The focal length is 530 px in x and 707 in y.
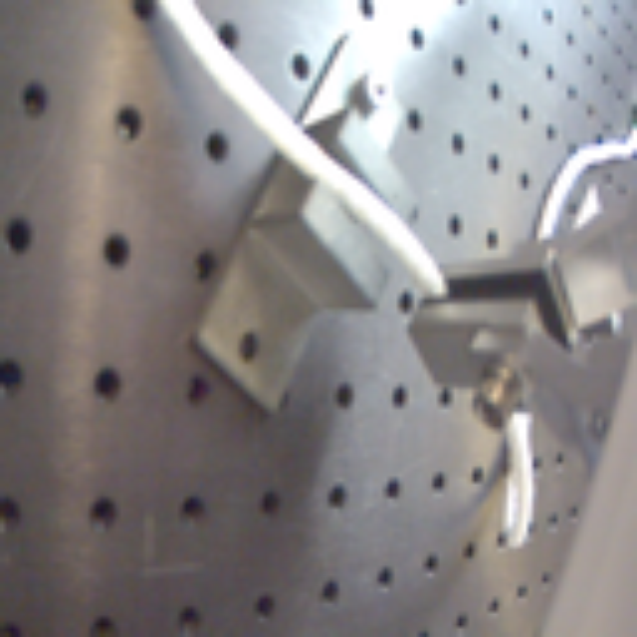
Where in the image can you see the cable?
(266, 126)

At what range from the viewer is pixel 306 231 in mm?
127

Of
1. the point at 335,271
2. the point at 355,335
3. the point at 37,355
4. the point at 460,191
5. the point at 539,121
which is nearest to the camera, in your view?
the point at 37,355

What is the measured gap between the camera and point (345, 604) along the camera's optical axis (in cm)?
17.1

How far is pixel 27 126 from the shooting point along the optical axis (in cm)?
10.8

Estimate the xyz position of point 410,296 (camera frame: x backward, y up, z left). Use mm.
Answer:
(-188, 7, -32)

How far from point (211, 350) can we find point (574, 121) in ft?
0.76

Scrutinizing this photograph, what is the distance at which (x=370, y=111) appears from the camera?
0.545 ft

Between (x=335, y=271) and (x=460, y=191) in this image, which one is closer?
(x=335, y=271)

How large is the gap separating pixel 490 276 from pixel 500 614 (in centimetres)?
16.4

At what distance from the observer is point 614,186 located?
0.985ft

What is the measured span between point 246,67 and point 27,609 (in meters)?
0.13

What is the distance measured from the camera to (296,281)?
152mm

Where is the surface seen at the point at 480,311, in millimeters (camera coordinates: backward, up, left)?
(-116, 2, -36)

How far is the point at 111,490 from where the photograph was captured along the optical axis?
12.4 cm

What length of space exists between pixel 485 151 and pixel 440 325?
11.0 centimetres

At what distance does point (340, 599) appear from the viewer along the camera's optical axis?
17.0 centimetres

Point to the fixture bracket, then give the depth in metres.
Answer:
(296, 286), 0.152 metres

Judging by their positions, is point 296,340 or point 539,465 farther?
point 539,465
